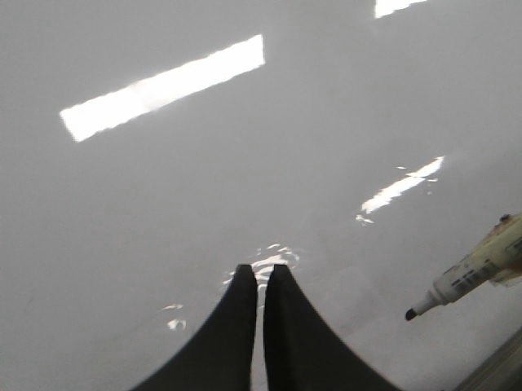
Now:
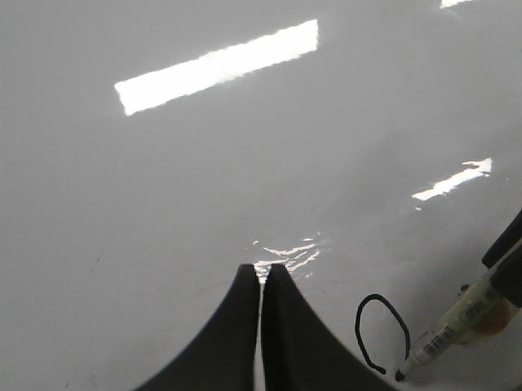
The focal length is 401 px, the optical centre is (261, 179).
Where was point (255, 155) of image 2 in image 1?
[196, 177]
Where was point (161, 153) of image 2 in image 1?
[97, 183]
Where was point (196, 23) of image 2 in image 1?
[129, 49]
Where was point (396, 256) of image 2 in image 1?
[344, 267]
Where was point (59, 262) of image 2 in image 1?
out of view
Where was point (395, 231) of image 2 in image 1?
[342, 243]
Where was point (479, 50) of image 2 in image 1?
[411, 60]
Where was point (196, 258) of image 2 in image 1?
[138, 289]
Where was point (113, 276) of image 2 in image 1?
[50, 317]
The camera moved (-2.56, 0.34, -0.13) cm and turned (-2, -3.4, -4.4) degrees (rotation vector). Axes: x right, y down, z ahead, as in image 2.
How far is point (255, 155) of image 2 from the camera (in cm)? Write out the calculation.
In image 1: (196, 177)
Lens distortion: small
Corrected for the turn = (196, 177) rotated by (2, 3.4, 4.4) degrees = (221, 159)
Disparity in x = 221 − 255 = -34 px
Pixels from centre = 221 − 261 = -40 px
Depth = (focal length × move right − pixels from centre × move ahead) / disparity = (401 × (-2.56) − (-40) × (-0.13)) / (-34) = (-1026.56 − 5.2) / (-34) = -1031.76 / (-34) = 30.3 cm
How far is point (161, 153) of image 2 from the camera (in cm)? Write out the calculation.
In image 1: (97, 183)
Lens distortion: small
Corrected for the turn = (97, 183) rotated by (2, 3.4, 4.4) degrees = (125, 158)
Disparity in x = 125 − 161 = -36 px
Pixels from centre = 125 − 261 = -136 px
Depth = (focal length × move right − pixels from centre × move ahead) / disparity = (401 × (-2.56) − (-136) × (-0.13)) / (-36) = (-1026.56 − 17.68) / (-36) = -1044.24 / (-36) = 29.0 cm
